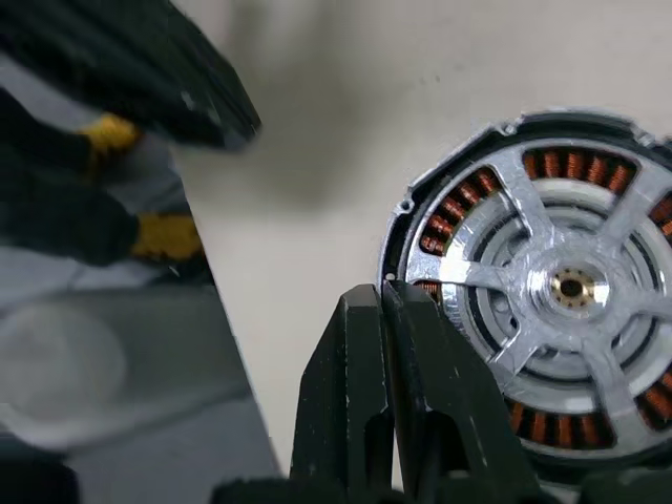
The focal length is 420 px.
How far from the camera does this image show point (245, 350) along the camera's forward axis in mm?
143

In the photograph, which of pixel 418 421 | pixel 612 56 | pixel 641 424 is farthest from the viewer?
pixel 612 56

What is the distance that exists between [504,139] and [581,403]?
2.63 inches

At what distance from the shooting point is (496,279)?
0.329 feet

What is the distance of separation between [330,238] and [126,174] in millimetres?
901

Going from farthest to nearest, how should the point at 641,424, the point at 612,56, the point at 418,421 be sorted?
the point at 612,56, the point at 641,424, the point at 418,421

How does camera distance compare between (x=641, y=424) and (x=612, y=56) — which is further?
(x=612, y=56)

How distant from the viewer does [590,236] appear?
0.10 m

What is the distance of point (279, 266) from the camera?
14.7cm

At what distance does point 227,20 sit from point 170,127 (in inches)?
3.30

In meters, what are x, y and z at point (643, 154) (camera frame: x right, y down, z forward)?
(0.077, -0.025, 0.101)

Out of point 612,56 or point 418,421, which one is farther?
point 612,56

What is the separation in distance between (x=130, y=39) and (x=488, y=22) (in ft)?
0.40

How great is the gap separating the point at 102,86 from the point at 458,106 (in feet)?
0.37

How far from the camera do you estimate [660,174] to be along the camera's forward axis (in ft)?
0.32

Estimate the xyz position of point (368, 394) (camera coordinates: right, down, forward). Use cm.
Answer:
(0.6, 2.1, 6.3)

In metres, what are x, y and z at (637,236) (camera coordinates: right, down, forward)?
(0.073, -0.004, 0.097)

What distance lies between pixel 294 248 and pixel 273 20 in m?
0.09

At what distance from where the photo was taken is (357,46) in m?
0.15

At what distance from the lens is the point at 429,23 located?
15.2cm

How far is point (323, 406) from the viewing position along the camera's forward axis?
6.3 cm

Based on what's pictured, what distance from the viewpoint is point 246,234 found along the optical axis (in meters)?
0.15

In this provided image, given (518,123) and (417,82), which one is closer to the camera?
(518,123)
